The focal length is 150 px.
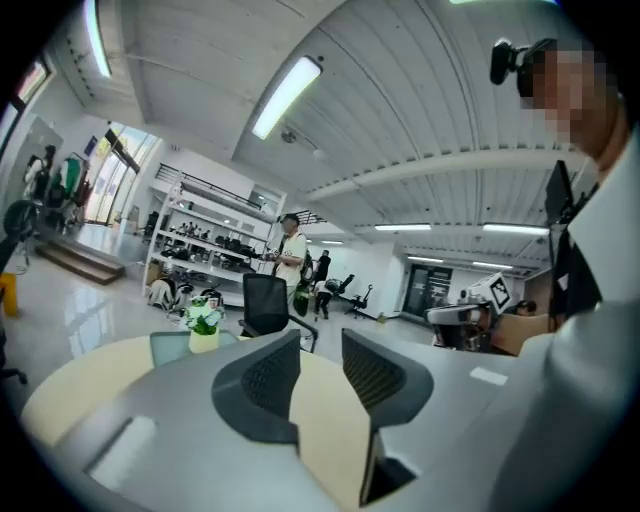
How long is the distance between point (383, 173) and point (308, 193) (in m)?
1.95

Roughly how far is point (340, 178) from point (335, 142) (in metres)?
0.85

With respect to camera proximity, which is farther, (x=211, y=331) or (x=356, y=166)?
(x=356, y=166)

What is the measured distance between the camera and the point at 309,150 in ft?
6.90

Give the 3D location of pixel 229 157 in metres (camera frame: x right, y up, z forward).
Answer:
(-1.710, 1.855, 2.326)

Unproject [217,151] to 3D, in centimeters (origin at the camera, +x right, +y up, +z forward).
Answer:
(-197.4, 200.7, 225.1)

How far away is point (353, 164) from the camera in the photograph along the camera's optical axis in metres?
2.17

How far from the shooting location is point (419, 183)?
6.651ft

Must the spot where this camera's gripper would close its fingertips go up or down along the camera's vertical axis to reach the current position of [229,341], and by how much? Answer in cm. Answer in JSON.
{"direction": "down", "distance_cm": 30.7}

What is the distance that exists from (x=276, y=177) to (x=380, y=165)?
2.22 metres

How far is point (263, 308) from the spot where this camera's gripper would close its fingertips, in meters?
1.17

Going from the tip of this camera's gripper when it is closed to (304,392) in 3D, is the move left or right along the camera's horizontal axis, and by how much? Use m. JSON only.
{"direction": "left", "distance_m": 0.055}

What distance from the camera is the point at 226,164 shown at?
2445 millimetres

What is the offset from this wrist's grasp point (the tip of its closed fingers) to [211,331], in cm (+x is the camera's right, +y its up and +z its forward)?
(-36.1, -19.9, 29.0)

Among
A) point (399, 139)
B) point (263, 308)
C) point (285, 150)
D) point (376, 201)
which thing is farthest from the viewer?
point (376, 201)

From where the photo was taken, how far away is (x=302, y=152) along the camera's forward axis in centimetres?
218.2

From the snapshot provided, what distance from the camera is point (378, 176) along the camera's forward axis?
2078 mm

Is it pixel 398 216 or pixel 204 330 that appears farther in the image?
pixel 398 216

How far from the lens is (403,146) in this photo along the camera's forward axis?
4.945 feet

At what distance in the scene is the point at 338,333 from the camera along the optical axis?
301.0 cm

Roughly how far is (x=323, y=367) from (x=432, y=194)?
9.521 feet

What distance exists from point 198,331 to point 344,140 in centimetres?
236.5

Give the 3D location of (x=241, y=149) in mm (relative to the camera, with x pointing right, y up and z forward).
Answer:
(-1486, 2015, 2346)

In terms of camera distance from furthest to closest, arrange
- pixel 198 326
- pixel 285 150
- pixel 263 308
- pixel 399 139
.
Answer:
pixel 285 150 > pixel 399 139 > pixel 263 308 > pixel 198 326

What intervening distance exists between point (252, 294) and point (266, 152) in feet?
8.34

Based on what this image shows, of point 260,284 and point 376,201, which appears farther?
point 376,201

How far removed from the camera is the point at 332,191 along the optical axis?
288.5 centimetres
